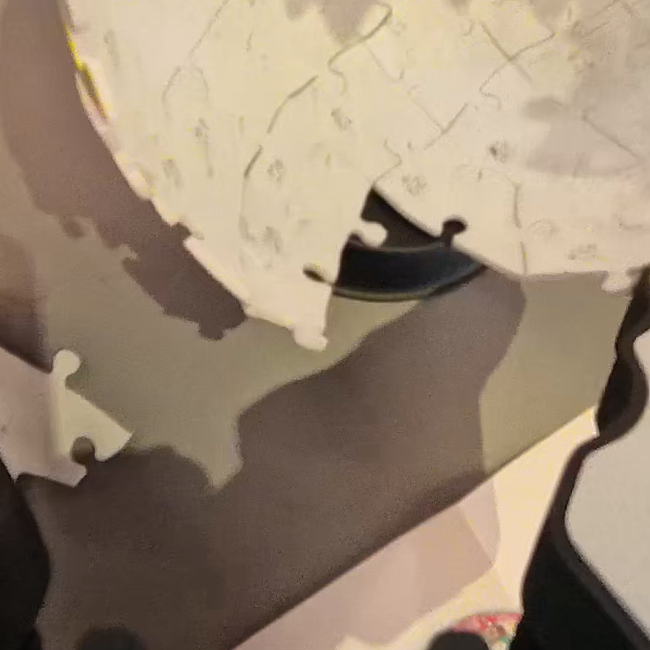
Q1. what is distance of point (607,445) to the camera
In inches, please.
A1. 3.3 inches

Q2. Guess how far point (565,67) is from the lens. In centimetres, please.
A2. 12.7 centimetres

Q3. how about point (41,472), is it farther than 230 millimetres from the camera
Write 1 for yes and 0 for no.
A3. 0

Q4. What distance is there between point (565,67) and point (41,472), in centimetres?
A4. 13.4 centimetres

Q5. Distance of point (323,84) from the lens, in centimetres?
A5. 12.5 centimetres

